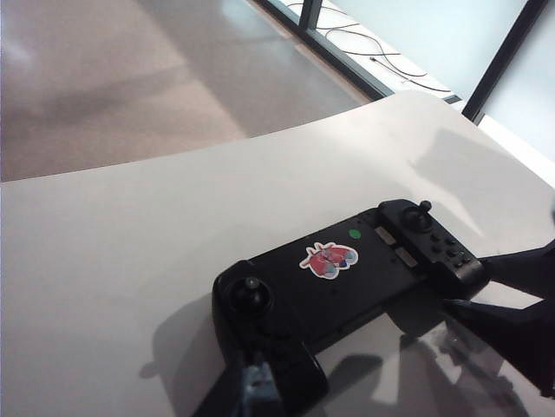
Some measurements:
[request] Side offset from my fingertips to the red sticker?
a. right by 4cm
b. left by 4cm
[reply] a.
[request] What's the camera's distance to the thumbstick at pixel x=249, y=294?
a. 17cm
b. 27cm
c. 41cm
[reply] b.
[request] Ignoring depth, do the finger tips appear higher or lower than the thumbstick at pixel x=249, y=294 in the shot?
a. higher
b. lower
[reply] b.
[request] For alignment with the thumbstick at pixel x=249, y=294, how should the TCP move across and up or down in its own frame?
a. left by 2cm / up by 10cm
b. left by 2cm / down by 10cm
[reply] b.
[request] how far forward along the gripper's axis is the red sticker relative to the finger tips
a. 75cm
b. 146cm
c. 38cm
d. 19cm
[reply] d.
